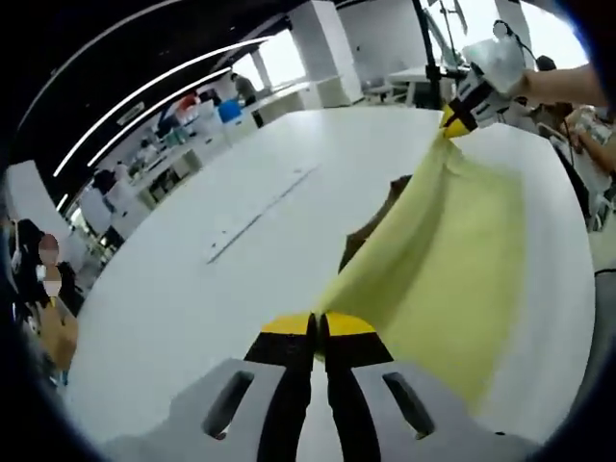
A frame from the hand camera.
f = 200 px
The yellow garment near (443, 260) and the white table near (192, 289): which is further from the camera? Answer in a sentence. Comparing the yellow garment near (443, 260) with the white table near (192, 289), the object at greater depth is the white table.
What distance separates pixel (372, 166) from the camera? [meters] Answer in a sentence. The distance from the camera to pixel (372, 166) is 0.362 metres.
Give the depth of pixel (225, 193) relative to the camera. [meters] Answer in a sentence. The camera is separated from pixel (225, 193) by 0.492 metres.
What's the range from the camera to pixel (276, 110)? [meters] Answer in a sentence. The distance from the camera to pixel (276, 110) comes out to 2.814 metres.
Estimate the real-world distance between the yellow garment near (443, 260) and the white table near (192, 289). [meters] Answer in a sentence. The segment joining the yellow garment near (443, 260) and the white table near (192, 289) has a length of 0.357 metres.
